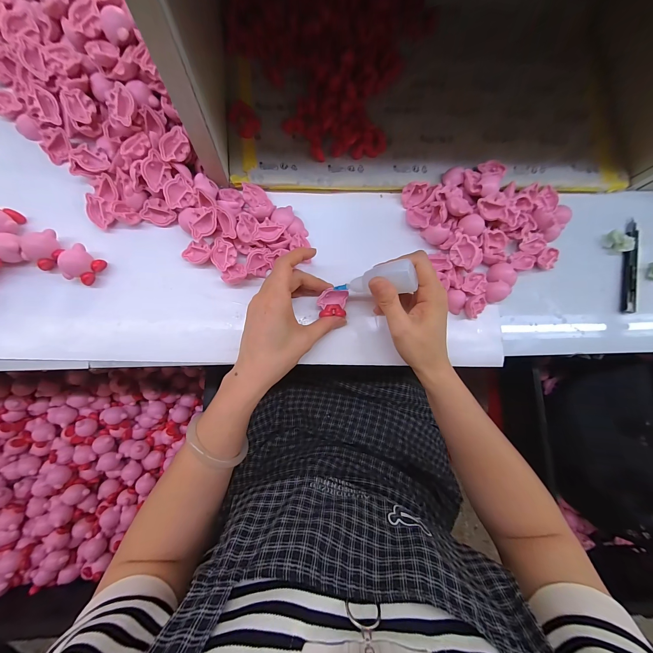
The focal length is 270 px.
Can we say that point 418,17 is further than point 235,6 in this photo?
Yes

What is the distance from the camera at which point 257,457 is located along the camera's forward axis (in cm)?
41.7

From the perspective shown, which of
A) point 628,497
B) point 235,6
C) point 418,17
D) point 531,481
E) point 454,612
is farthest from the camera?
point 628,497

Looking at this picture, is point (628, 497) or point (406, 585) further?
point (628, 497)

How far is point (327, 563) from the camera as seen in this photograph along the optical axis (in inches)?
8.24

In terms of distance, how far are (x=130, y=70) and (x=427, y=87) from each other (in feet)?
1.167

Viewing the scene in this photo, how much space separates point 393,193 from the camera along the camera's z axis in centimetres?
35.7

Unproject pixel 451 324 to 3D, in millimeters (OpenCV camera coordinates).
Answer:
(160, -2, 350)

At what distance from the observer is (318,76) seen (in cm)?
33.2

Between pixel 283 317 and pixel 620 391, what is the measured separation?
572mm

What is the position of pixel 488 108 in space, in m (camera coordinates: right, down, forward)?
(0.220, -0.297, 0.373)

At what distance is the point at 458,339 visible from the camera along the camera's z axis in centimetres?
34.9

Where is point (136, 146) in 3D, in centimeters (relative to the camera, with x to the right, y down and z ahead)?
(-19.4, -18.4, 28.0)

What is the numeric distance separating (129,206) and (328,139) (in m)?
0.242

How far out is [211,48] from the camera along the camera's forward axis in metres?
0.317

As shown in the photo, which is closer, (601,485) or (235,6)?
(235,6)

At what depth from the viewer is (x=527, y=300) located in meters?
0.357

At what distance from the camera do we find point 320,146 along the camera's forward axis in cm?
33.4

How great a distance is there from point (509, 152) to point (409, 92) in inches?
6.23

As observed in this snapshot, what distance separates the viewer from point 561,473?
0.510 meters

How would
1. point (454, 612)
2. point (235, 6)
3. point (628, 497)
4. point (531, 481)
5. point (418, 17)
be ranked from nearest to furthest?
1. point (454, 612)
2. point (531, 481)
3. point (235, 6)
4. point (418, 17)
5. point (628, 497)

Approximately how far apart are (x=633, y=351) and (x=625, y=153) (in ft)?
0.918

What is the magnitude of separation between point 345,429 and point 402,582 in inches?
7.87
